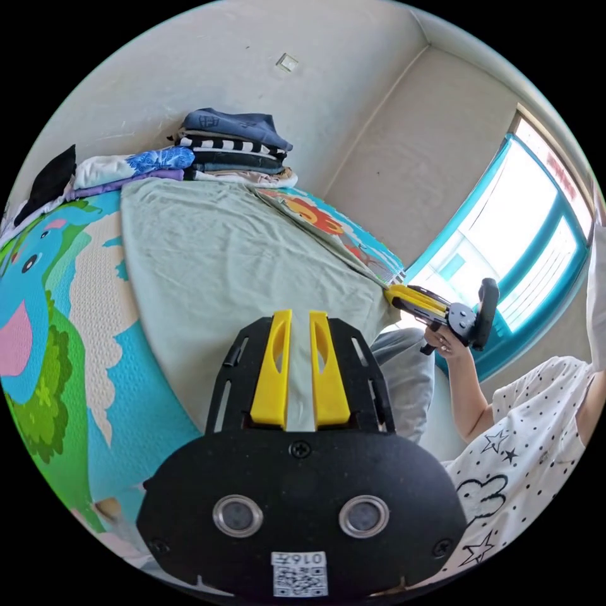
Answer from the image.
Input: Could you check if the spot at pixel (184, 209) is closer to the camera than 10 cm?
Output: no
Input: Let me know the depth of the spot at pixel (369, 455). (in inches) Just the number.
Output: 1.7
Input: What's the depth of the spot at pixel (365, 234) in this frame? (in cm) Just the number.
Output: 86.1
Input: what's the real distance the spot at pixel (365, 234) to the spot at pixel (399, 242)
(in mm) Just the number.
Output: 1309
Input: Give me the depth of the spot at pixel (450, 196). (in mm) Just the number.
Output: 1307
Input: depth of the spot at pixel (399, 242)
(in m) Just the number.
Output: 1.844
